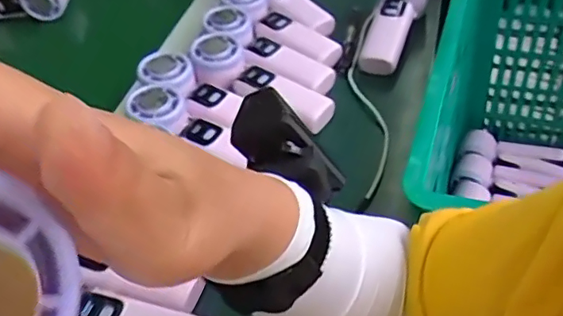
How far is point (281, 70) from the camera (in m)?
0.561
